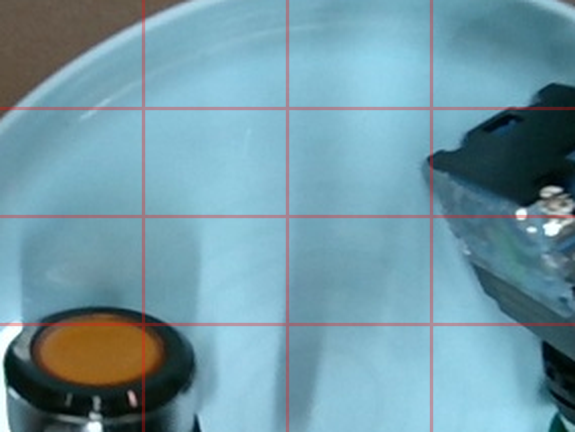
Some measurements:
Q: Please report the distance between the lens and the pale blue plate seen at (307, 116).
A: 153 mm, roughly.
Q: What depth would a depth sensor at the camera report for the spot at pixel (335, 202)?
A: Somewhere near 161 mm.
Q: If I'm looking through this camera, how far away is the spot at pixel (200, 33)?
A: The camera is 133 mm from the spot at pixel (200, 33).
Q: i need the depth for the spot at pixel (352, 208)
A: 162 mm from the camera.
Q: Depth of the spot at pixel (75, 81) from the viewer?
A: The spot at pixel (75, 81) sits about 125 mm away.
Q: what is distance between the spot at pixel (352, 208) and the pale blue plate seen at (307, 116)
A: Just about 22 mm.
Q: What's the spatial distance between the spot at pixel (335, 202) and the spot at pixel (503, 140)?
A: I get 33 mm.
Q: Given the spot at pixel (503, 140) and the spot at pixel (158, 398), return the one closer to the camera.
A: The spot at pixel (158, 398) is nearer the lens.
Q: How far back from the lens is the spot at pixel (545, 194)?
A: 138 mm from the camera.
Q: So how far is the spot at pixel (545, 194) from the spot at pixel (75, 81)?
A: approx 80 mm
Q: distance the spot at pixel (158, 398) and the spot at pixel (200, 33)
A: Around 61 mm.
